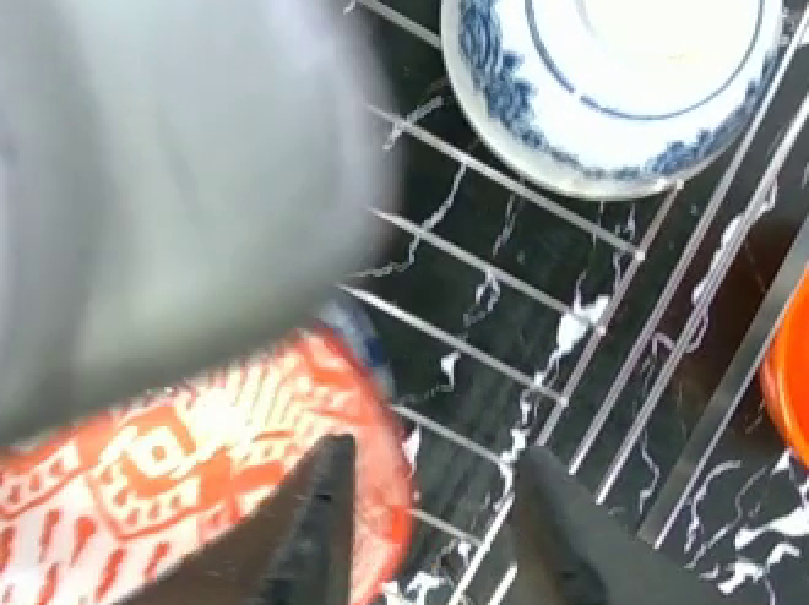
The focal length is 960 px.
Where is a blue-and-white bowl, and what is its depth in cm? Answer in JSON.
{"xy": [614, 8], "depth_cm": 28.2}
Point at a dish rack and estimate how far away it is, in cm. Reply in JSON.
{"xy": [592, 329], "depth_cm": 37.2}
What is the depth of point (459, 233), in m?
0.36
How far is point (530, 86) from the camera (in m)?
0.30
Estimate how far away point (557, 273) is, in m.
0.37
